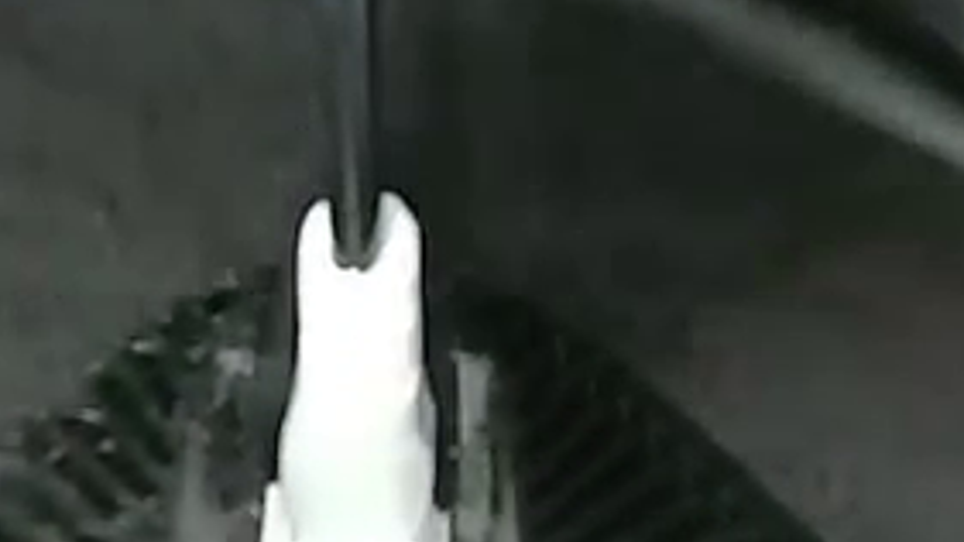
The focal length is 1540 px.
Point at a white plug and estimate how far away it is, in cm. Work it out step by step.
Pixel: (355, 533)
Endpoints: (279, 461), (437, 461)
Span in pixels = 437 − 279 = 158 px
True span ≈ 1.2 cm
Distance = focal length × true span / span in pixels = 1540 × 1.2 / 158 = 11.7 cm
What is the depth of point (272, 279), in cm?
12.3
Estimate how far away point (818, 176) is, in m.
0.119
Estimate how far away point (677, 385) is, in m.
0.138
